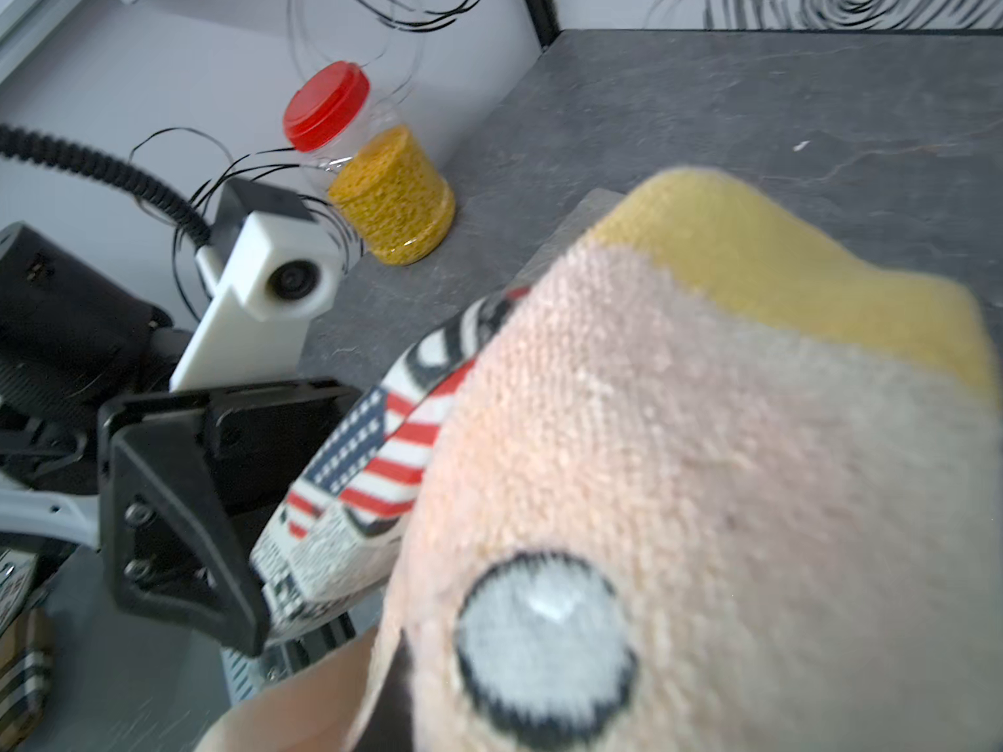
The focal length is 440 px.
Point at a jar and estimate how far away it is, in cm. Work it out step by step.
Location: (364, 160)
Edge pixels: (329, 201), (410, 130)
Apparent size = sqrt((410 - 329)^2 + (201 - 130)^2) = 108 px
True size: about 12.5 cm
Depth = focal length * true size / apparent size = 440 * 12.5 / 108 = 50.9 cm
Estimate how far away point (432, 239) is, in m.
0.573
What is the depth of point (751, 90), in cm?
45.4
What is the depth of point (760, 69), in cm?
46.2
